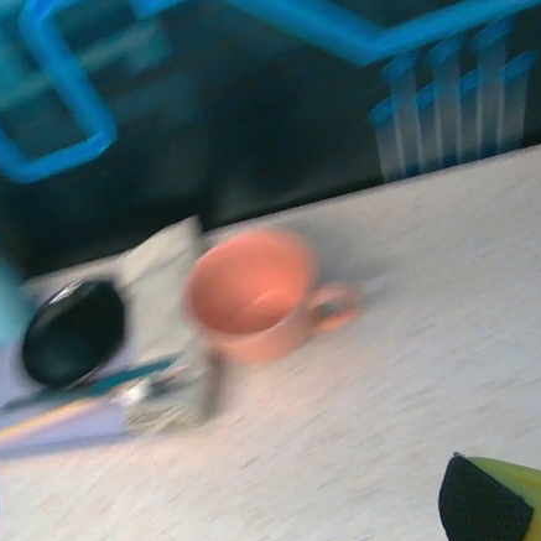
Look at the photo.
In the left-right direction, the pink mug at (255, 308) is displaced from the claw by 4.1 centimeters to the right.
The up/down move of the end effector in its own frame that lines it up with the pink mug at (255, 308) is 13.9 centimeters down.
